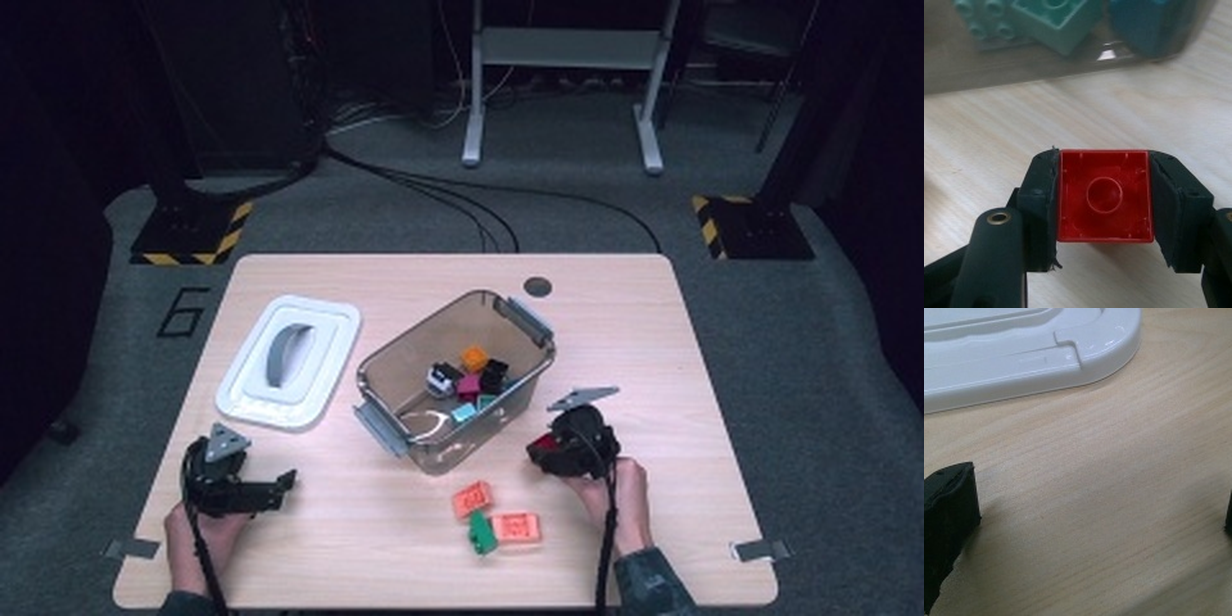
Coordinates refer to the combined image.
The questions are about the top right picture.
### Compute the depth of the glossy red brick located at [1104, 195] in camera coordinates. (Unit: cm) A rough figure will do. Number only.
9

### What's the camera's distance to point [1142, 139], in cm? A rough figure will do. Number only.
13

### How far back is point [1113, 46] relative to point [1079, 166], as seen by the camera, in cm? A rough figure will do. Number only.
6

### Camera distance of point [1115, 138], in cm? A rough figure will do. Number only.
14

### Roughly how far is the glossy red brick located at [1104, 195] from point [1115, 138] in the actual scene, in cm? A rough figure will do. Number only.
5

### Is the camera more than 5 cm away from point [1123, 218]?
yes

